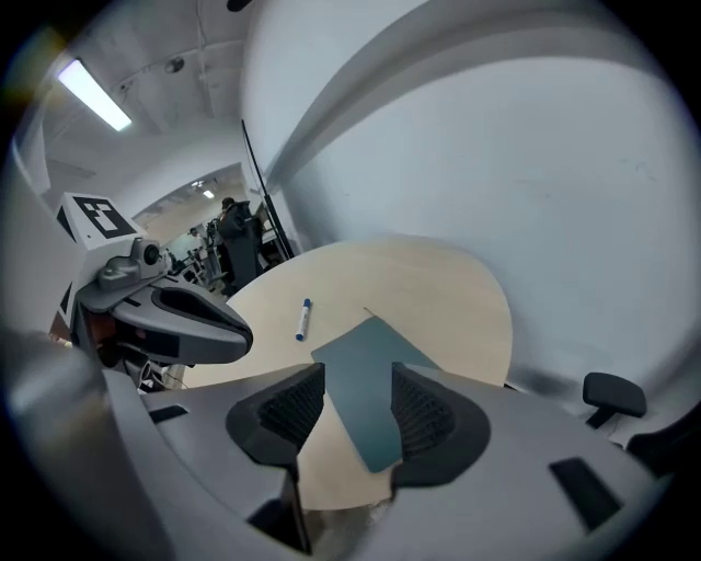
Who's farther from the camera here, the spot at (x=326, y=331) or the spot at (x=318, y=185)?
The spot at (x=318, y=185)
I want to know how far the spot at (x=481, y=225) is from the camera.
Approx. 1.7 feet
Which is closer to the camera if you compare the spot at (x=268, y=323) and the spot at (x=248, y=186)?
The spot at (x=268, y=323)
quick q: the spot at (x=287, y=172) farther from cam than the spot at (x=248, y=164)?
No
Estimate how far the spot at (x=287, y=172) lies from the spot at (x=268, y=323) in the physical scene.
Approx. 6.7 feet
